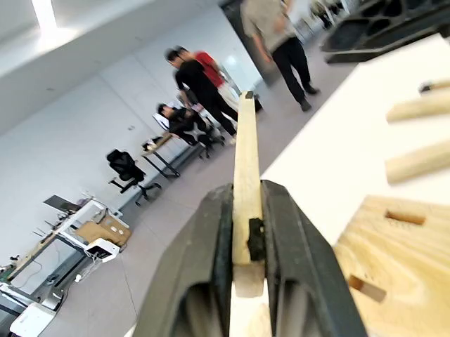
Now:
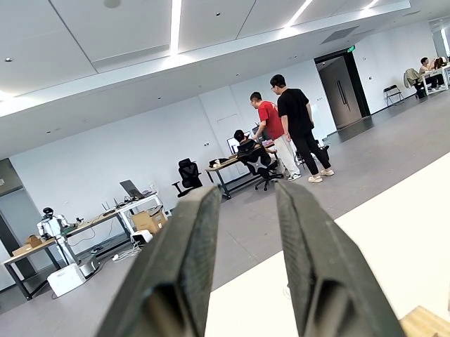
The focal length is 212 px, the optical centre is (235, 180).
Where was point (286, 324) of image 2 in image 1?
hidden
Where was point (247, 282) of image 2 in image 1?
hidden
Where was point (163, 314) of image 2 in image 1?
on the gripper
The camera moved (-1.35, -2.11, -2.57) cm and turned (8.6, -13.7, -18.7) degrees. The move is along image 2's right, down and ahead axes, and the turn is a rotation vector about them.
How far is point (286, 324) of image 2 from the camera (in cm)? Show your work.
Match in image 1: hidden, so can't triangulate
Depth ~ 31.0 cm
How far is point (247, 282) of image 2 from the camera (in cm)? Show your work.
Match in image 1: hidden, so can't triangulate
Depth ~ 42.8 cm
